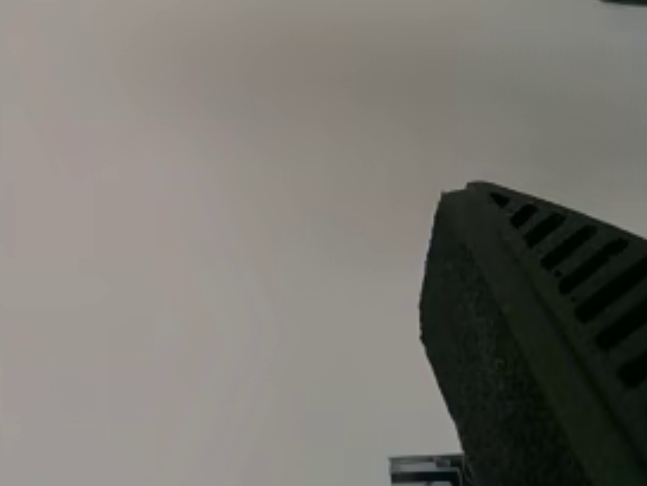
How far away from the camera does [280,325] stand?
1.411 ft

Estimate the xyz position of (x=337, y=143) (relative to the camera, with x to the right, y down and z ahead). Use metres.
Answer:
(0.006, -0.050, 0.466)

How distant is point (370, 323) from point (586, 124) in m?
0.17

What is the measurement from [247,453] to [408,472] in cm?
7.4

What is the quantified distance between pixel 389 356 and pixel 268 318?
5.9 cm

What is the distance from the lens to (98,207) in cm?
41.3

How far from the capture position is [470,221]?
110mm

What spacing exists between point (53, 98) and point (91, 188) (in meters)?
0.05

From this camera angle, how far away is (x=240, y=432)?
410 mm

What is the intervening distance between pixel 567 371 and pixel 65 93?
37.0 cm

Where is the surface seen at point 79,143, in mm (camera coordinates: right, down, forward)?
(-113, -46, 417)

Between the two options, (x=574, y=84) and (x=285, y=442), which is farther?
(x=574, y=84)

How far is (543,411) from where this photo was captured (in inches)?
3.47

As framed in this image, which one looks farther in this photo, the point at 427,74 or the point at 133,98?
the point at 427,74

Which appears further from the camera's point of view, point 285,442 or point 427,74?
point 427,74

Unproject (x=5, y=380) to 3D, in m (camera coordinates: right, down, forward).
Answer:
(-0.132, 0.058, 0.379)

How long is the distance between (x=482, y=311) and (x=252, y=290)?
330 millimetres

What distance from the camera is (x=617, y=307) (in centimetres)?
9.5

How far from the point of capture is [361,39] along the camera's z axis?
1.603 ft

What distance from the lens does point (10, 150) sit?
15.92 inches

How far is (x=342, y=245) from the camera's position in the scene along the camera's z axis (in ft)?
1.48
